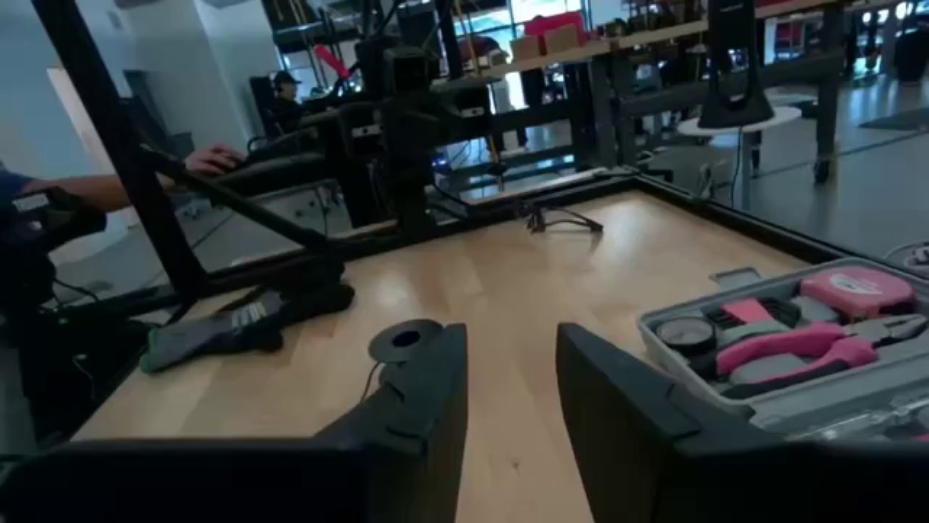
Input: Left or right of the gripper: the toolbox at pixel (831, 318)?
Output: right
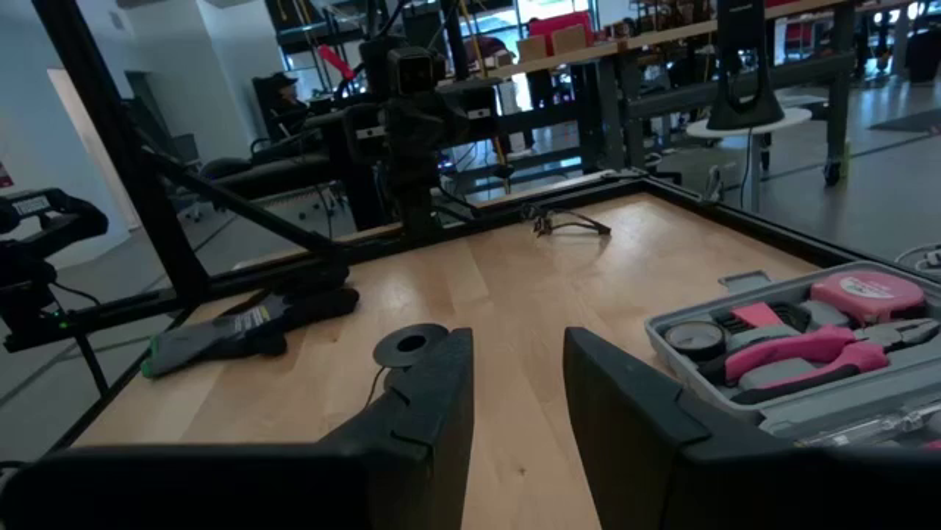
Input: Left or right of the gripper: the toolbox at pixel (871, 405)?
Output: right
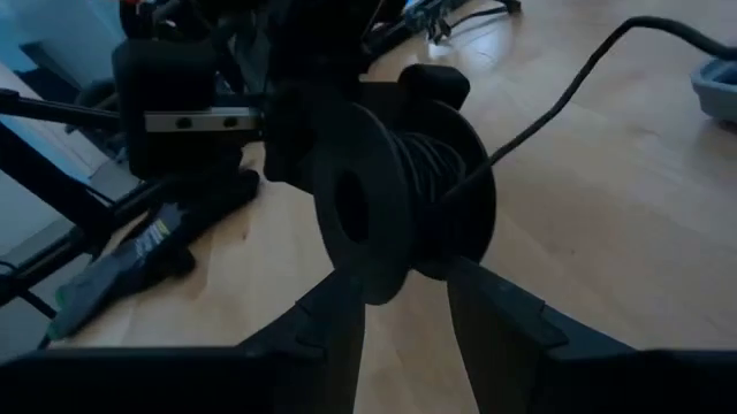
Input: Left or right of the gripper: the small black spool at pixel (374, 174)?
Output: left
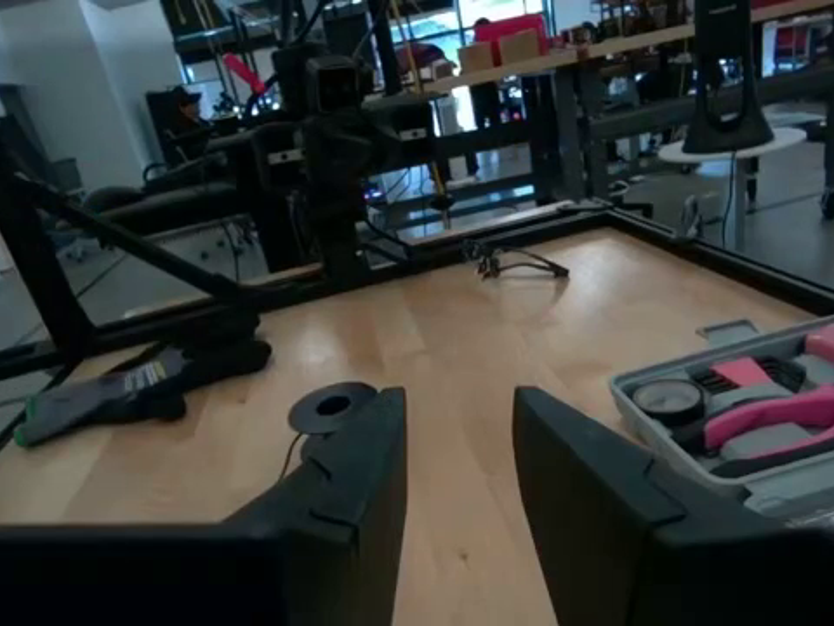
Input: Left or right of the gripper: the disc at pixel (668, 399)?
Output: right
